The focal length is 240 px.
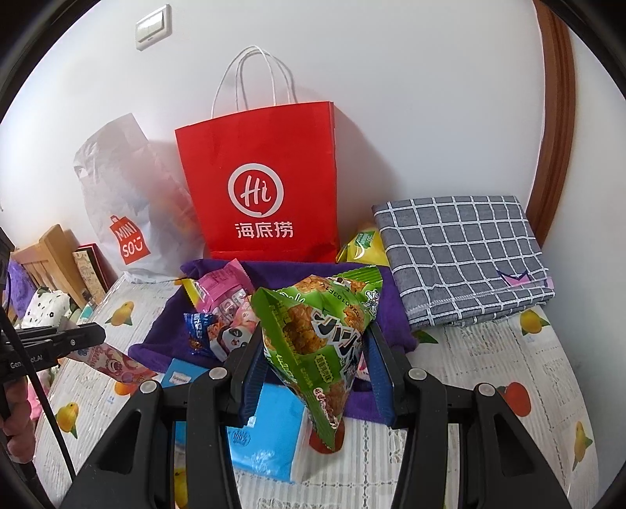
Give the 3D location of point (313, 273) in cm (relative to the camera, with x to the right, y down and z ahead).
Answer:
(-0.8, 1.0, 37.7)

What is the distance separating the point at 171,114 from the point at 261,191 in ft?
0.903

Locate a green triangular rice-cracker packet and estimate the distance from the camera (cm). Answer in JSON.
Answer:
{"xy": [313, 333], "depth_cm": 9.5}

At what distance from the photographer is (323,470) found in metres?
0.172

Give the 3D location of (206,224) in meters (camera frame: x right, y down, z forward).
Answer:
(-0.185, -0.069, 0.367)

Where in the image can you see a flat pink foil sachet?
(114, 361)

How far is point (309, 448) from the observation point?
19.1 cm

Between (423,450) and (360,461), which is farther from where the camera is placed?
(360,461)

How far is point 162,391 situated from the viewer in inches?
2.54

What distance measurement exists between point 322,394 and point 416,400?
0.039 m

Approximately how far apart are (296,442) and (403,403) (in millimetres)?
139

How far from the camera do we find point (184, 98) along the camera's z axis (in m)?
0.315

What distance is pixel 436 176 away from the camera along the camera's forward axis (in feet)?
1.284

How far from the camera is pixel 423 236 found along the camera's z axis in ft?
1.219

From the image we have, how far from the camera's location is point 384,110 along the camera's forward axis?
33.1 cm

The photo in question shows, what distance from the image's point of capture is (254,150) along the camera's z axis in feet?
0.943

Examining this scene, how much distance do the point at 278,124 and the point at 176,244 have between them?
10.63 inches

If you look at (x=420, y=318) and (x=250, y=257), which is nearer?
(x=420, y=318)

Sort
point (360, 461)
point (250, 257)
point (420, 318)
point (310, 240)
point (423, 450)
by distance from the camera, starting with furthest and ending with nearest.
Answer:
1. point (250, 257)
2. point (310, 240)
3. point (420, 318)
4. point (360, 461)
5. point (423, 450)
